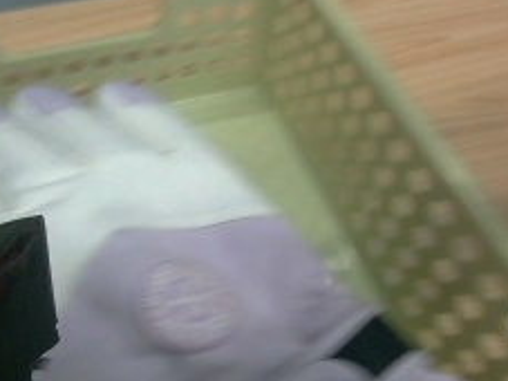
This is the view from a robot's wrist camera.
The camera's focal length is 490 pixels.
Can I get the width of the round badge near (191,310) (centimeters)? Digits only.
2.9
